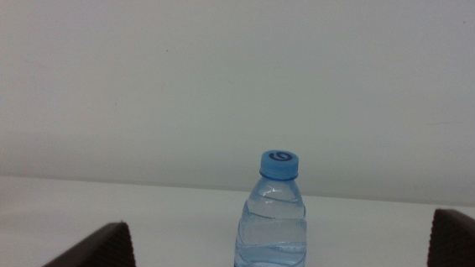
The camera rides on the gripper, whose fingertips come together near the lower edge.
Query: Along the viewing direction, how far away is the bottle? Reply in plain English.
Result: The bottle lies at roughly 34.8 cm from the camera.
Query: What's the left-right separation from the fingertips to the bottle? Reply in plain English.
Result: Taken left-right from the claw, the bottle is located 0.3 cm left.
